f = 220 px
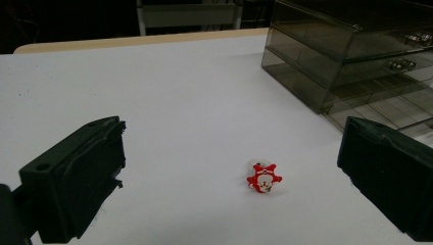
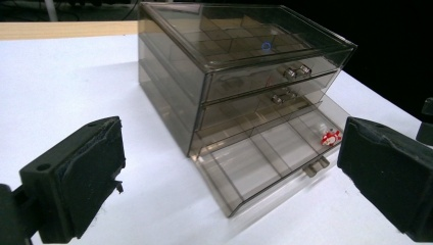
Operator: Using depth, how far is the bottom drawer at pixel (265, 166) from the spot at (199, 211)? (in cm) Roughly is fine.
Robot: 9 centimeters
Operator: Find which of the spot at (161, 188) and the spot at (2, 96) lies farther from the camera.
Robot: the spot at (2, 96)
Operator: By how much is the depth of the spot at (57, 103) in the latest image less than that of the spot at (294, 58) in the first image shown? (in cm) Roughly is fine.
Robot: 6 centimeters
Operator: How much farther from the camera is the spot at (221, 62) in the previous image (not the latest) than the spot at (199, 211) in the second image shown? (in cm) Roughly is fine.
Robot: 18 centimeters
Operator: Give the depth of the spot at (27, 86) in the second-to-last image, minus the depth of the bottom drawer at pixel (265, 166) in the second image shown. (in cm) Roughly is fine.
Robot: 4 centimeters
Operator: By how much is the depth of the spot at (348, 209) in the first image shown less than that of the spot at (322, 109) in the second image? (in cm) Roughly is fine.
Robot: 15 centimeters
